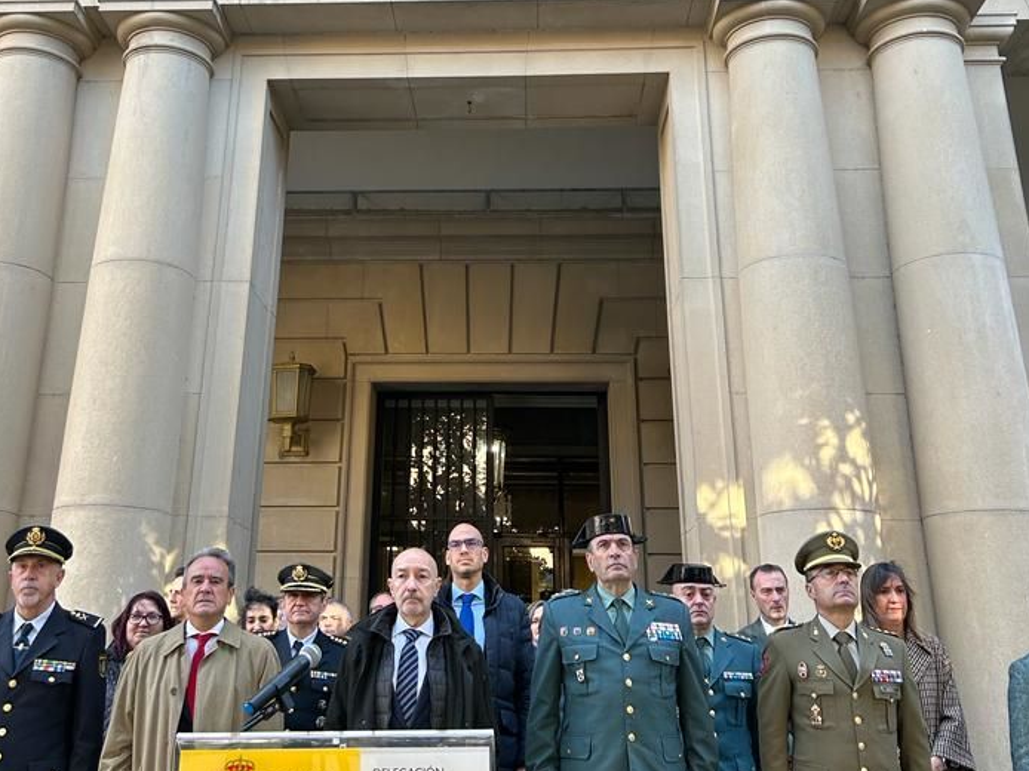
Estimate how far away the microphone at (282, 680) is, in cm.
379.7
